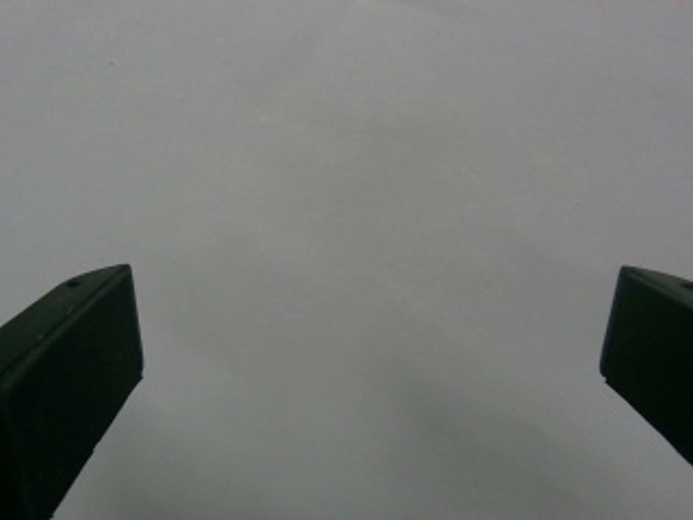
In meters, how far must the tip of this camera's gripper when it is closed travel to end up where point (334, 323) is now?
0.050

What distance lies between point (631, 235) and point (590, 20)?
0.346 ft

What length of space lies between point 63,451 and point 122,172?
0.151 m

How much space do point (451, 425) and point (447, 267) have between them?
53mm

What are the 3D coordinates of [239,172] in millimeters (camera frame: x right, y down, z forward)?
(-44, -35, 188)

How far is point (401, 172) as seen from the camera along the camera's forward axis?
0.184 metres

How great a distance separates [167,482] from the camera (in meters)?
0.143

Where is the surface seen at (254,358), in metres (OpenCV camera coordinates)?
(-0.031, 0.033, 0.157)

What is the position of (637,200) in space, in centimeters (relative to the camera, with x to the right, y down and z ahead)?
(10.5, -2.1, 17.4)

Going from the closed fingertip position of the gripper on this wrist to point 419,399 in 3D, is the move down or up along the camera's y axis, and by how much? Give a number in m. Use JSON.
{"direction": "down", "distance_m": 0.036}

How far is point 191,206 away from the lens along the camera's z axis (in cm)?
18.3

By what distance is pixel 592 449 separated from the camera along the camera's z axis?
14.2cm

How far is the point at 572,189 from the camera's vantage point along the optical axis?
0.581ft

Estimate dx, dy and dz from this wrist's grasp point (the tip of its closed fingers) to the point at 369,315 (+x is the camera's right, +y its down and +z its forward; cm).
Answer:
(0.4, 1.0, 4.9)

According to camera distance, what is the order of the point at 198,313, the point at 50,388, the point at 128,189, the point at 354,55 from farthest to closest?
the point at 354,55, the point at 128,189, the point at 198,313, the point at 50,388

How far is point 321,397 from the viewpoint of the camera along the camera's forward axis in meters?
0.151

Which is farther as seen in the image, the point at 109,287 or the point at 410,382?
the point at 410,382

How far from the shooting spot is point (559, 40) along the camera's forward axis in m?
0.207

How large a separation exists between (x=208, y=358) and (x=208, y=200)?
63 millimetres

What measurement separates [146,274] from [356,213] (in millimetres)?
82

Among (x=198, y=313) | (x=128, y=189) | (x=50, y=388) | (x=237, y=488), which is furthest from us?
(x=128, y=189)

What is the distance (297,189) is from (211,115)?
56mm

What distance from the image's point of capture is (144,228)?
0.180m

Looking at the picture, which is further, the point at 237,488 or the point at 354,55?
the point at 354,55

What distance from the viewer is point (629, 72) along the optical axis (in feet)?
0.650

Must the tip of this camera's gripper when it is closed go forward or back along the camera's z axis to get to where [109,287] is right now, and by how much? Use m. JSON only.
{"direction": "back", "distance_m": 0.034}

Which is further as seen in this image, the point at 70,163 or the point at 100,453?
the point at 70,163
